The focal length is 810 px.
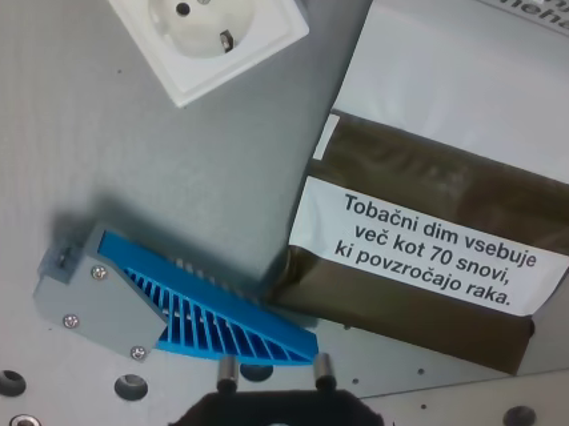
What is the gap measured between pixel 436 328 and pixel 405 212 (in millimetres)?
67

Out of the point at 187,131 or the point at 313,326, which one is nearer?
the point at 187,131

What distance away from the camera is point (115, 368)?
43.4cm

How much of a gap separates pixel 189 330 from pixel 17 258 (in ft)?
0.307

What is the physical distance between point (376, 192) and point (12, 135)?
0.173 metres

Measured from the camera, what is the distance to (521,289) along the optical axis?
0.410 m

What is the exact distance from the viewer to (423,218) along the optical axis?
1.302 feet

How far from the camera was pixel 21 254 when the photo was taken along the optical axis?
0.403m

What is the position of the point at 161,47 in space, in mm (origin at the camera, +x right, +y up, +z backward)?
(-47, 63, -314)

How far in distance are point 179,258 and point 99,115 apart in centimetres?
8.2

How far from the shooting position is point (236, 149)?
38.6 centimetres

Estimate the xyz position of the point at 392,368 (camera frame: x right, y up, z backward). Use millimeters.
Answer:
(59, -85, -442)

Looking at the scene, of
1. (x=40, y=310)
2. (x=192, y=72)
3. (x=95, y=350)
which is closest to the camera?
(x=192, y=72)

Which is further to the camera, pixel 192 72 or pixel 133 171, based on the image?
pixel 133 171

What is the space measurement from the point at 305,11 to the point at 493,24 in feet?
0.261

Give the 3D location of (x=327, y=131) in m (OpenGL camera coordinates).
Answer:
(0.020, 0.038, -0.376)

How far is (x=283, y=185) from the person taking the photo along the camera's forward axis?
0.395 metres

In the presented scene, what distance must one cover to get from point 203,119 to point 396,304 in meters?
0.134

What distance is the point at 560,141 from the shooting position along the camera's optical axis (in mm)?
381

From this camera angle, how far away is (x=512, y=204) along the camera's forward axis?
0.396 metres

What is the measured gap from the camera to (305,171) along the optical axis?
39.3 cm

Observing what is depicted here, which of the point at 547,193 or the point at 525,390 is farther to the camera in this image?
the point at 525,390

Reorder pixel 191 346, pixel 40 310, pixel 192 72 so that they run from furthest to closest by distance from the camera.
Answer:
pixel 191 346, pixel 40 310, pixel 192 72
